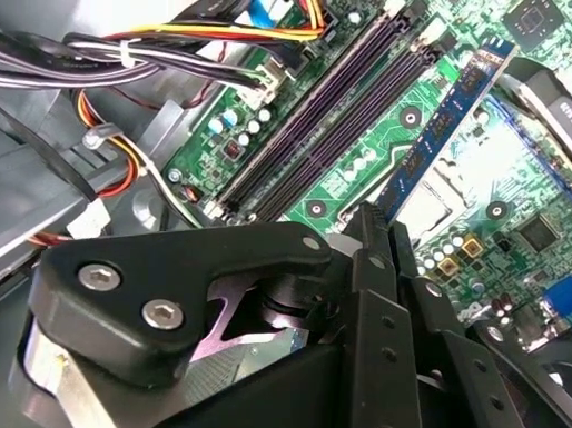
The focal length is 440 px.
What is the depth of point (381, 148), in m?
0.244
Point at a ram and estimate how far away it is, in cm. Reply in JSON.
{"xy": [450, 123], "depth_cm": 15.8}
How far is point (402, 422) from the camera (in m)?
0.071
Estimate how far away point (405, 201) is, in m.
0.164
